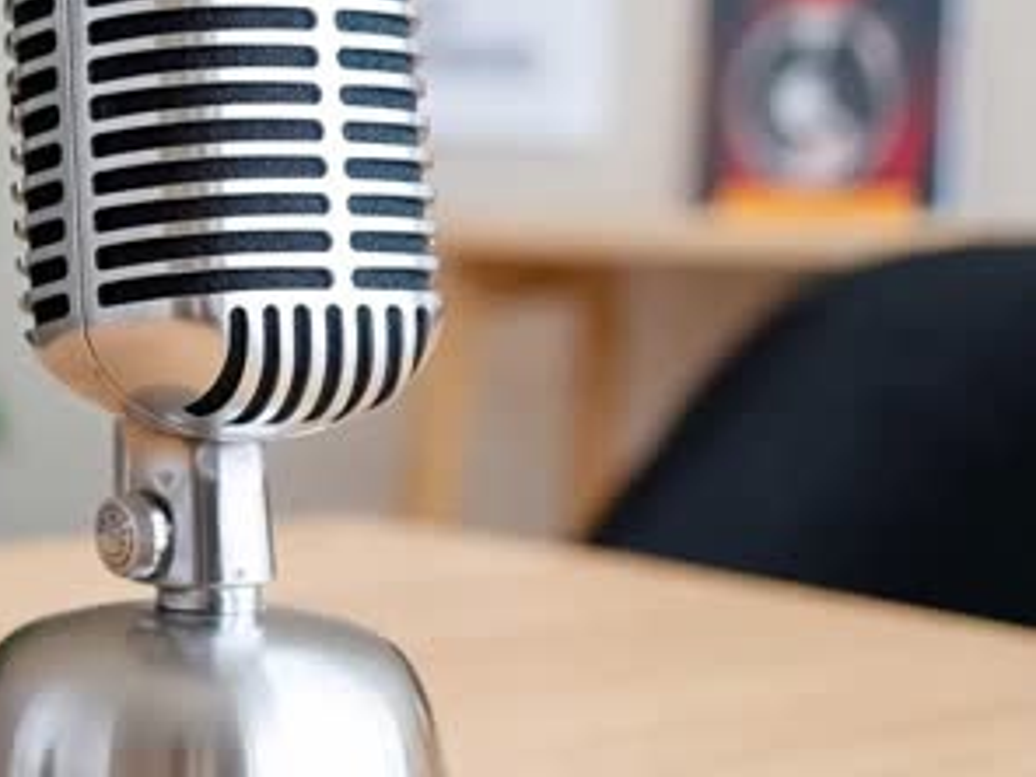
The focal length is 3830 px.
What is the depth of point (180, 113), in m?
0.880
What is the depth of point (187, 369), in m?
0.888
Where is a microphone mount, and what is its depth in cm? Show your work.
Location: (187, 519)
Edges: (117, 421), (253, 610)
Span in pixels = √((253 - 117)² + (610 - 421)²) = 233 px
True span ≈ 5.6 cm
Depth = focal length × true span / span in pixels = 3830 × 5.6 / 233 = 92.1 cm
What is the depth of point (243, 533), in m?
0.918
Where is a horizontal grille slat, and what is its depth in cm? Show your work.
Location: (197, 61)
Edges: (89, 68), (316, 54)
Span in pixels = √((316 - 89)² + (68 - 54)²) = 227 px
True span ≈ 5.2 cm
Depth = focal length × true span / span in pixels = 3830 × 5.2 / 227 = 87.7 cm
